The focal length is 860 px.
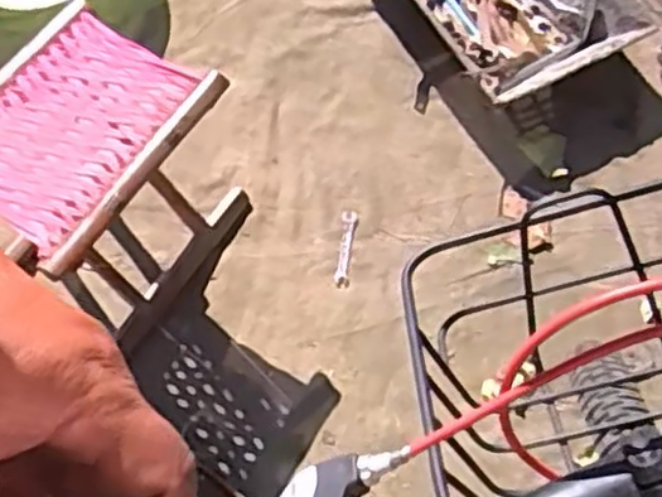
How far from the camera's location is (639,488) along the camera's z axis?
345 millimetres

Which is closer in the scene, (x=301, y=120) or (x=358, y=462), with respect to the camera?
(x=358, y=462)

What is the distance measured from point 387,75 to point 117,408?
1.19 meters

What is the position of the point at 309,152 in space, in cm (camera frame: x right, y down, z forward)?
(-3.4, -15.1, 135.1)

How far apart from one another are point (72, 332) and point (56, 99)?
88.5 cm

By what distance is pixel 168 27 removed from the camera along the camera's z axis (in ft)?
4.85

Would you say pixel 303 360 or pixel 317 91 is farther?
pixel 317 91

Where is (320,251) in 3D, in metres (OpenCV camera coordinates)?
(-0.015, 0.005, 1.273)

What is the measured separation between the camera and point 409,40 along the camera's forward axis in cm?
140.0

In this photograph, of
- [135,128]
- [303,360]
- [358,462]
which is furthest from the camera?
[303,360]

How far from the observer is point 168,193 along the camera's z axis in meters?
1.27

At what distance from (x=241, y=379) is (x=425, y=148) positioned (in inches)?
17.73

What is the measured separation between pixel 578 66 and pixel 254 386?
67.3 cm

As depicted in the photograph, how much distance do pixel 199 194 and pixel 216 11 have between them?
36.2cm

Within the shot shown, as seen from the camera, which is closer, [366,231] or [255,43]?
[366,231]

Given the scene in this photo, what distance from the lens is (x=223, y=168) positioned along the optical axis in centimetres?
134.5

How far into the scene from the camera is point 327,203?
4.276ft

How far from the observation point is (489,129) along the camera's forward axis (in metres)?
1.33

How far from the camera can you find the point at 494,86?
127.2 cm

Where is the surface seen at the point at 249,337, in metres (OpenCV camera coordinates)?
(-0.115, 0.125, 1.214)

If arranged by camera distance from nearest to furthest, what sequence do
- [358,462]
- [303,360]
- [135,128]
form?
1. [358,462]
2. [135,128]
3. [303,360]

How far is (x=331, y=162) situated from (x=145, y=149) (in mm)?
377

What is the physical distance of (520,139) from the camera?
131.9cm
